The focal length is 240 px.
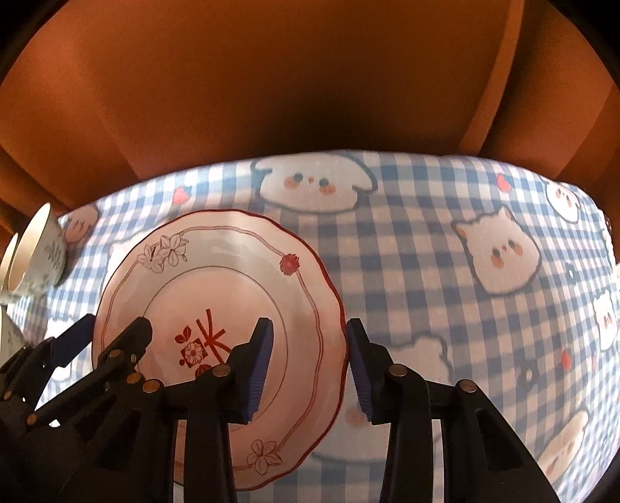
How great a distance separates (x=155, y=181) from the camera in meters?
0.216

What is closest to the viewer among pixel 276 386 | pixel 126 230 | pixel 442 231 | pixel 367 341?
pixel 367 341

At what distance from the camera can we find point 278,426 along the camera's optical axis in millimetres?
101

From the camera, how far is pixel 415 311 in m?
0.145

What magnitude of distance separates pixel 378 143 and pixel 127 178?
296 mm

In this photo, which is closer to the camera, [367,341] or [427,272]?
[367,341]

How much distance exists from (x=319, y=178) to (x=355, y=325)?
0.140 m

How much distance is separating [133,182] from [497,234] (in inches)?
15.96

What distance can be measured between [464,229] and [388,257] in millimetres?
80

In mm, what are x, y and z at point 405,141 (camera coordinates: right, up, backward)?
(94, 120, -195)

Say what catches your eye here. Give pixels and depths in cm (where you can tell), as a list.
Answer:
- bowls [39,252]
- pink scalloped plate [217,271]: 15.2 cm
- blue-and-white checked tablecloth [426,271]: 15.7 cm

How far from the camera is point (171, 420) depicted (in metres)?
0.061

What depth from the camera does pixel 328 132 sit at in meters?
0.197

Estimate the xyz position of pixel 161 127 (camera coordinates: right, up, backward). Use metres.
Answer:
(-0.144, 0.135, -0.171)

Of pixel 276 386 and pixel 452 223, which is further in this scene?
pixel 452 223

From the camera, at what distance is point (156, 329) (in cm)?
14.1

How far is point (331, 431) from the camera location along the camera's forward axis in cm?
11.6

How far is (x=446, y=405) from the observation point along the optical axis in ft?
0.201
